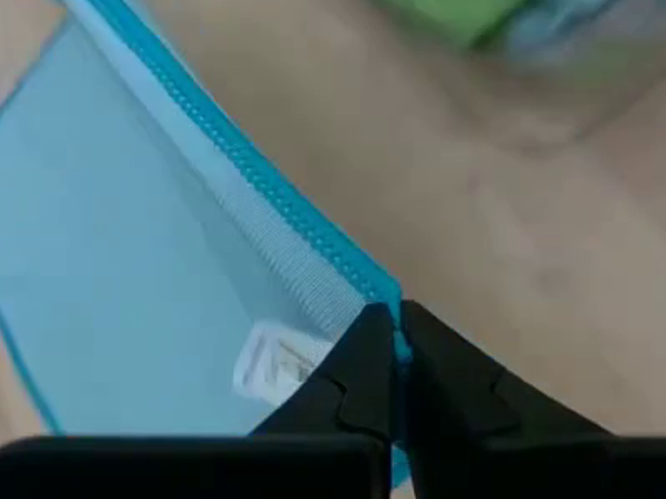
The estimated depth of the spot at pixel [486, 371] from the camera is 7.4 centimeters.
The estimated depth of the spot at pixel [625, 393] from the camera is 19.5 centimeters.
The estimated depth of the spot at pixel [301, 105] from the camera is 27.0 centimeters.
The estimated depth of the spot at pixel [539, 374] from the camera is 20.8 centimeters.
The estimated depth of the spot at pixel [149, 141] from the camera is 30.6 centimeters.
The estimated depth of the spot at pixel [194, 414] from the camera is 26.7 centimeters.
